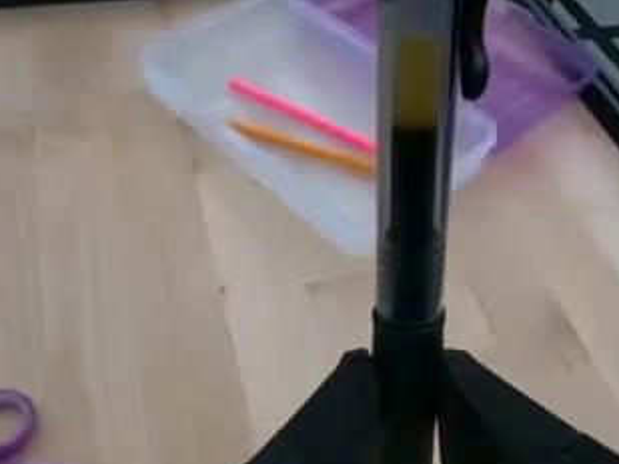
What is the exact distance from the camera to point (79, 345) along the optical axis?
33.1 centimetres

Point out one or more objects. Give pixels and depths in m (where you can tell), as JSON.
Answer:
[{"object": "dark pen", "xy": [409, 141], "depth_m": 0.084}, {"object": "barrel", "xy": [405, 353], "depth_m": 0.096}, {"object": "clear case", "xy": [295, 123]}]

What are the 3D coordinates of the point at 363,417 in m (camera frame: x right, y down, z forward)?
(0.007, 0.023, 0.078)

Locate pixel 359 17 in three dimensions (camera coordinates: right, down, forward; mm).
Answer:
(41, -171, 524)

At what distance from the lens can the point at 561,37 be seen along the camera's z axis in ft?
1.616

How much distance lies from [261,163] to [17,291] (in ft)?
0.504

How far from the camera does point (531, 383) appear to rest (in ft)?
1.091

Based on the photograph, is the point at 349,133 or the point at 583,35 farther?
the point at 583,35

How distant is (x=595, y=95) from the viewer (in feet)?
1.575

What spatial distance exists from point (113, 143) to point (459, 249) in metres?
0.231

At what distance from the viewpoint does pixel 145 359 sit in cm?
32.8

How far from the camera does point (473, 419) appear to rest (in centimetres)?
7.9

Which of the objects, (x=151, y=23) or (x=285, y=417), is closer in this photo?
(x=285, y=417)

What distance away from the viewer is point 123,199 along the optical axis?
398 mm

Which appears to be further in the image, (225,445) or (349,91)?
(349,91)

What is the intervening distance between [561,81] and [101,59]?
1.133ft

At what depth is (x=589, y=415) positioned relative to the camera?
322 mm

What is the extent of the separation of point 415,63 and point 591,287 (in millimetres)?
338
